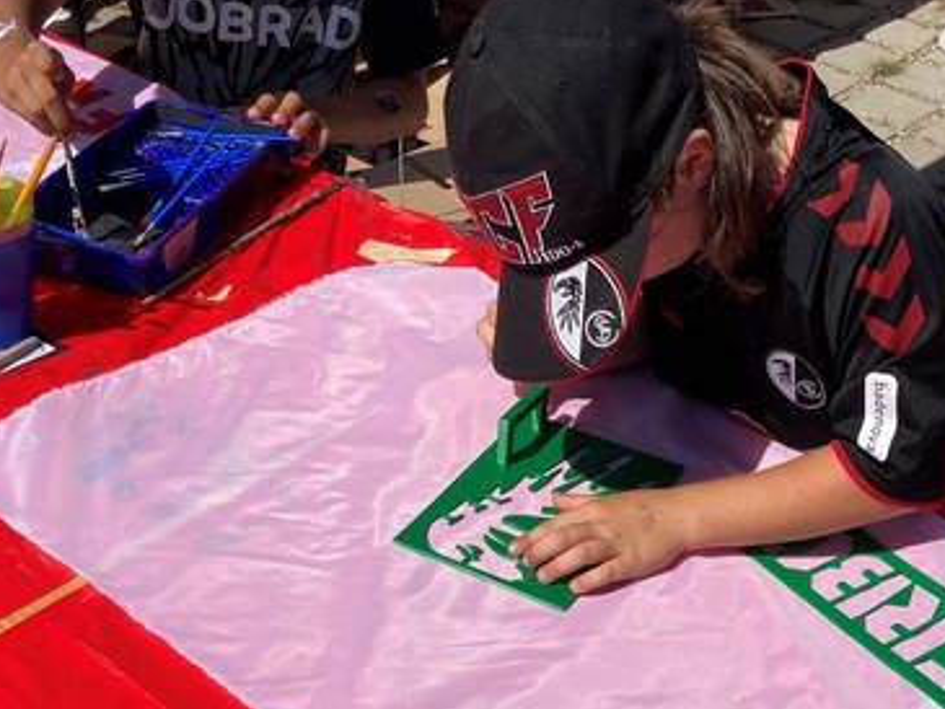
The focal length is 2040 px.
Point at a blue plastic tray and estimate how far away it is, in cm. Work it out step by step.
Location: (151, 190)
Endpoints: (37, 265), (265, 125)
Apparent size = √((265 − 37)² + (265 − 125)²) = 268 px
Real size ≈ 26.2 cm
Depth = focal length × real size / apparent size = 2040 × 26.2 / 268 = 199.4 cm
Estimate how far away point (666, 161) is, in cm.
145.1
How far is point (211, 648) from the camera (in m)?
1.503
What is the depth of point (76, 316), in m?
1.854
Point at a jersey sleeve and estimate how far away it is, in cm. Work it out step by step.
Location: (897, 335)
Endpoints: (881, 148), (912, 503)
Apparent size = √((912 − 881)² + (503 − 148)²) = 356 px
Real size ≈ 26.8 cm
Depth = focal length × real size / apparent size = 2040 × 26.8 / 356 = 153.6 cm
